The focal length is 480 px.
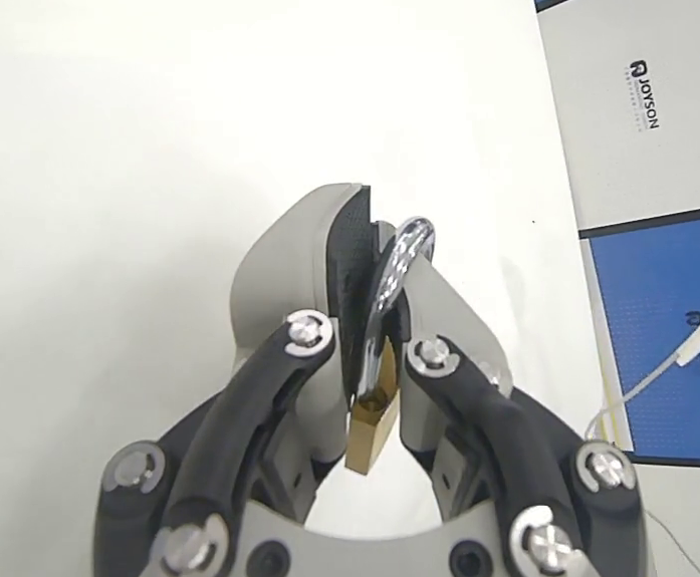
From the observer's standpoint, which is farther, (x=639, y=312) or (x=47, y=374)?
(x=639, y=312)

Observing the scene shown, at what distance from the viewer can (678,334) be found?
8.938 feet

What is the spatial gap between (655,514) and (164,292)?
159.81 inches

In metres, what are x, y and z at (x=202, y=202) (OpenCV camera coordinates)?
(-0.045, -0.026, 0.146)

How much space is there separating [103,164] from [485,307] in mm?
243

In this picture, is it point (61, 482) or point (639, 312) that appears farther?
point (639, 312)

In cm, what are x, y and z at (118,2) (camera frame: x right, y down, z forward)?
(-6.5, -7.9, 12.7)

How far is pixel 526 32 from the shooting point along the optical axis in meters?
0.46

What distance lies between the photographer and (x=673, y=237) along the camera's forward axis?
102.93 inches

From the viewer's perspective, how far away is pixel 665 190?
102.95 inches

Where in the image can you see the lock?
[370,415]

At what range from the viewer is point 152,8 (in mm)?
135

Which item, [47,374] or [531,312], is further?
[531,312]

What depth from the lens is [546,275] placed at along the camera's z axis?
0.44 metres

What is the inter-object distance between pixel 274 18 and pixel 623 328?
10.773 feet

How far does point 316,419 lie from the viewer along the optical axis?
0.09 meters

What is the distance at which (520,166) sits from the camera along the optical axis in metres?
0.40

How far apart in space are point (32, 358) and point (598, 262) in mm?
3276
